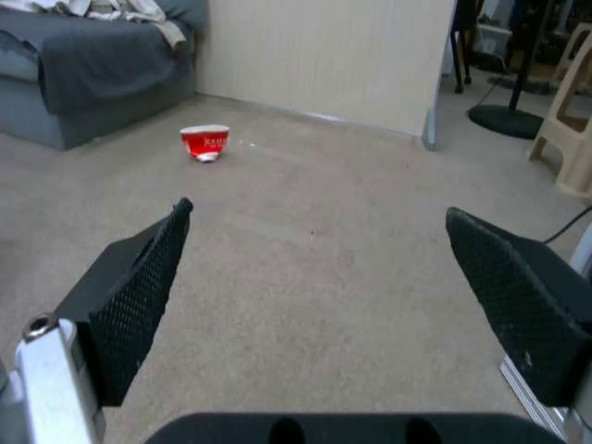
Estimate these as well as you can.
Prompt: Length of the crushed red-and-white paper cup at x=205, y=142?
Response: 139 mm.

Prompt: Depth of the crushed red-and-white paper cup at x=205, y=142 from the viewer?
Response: 989 mm.

